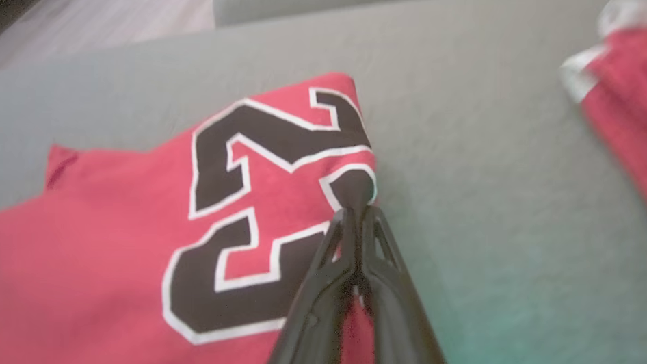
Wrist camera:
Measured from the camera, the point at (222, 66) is 26.9 cm away.
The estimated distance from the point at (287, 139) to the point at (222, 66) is 18.0 cm.
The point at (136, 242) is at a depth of 13.6 cm.
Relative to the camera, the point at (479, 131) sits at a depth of 16.4 cm.
